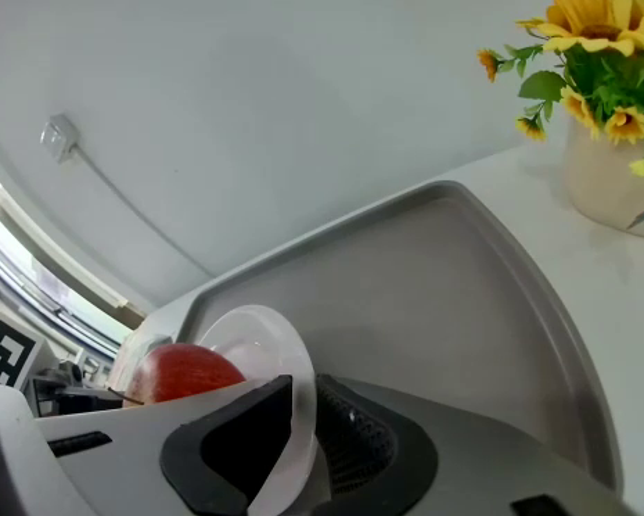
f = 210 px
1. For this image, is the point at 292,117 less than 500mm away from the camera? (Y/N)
Y
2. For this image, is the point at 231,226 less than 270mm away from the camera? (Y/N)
N
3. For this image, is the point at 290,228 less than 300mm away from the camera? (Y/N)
N
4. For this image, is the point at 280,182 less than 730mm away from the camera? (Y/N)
Y
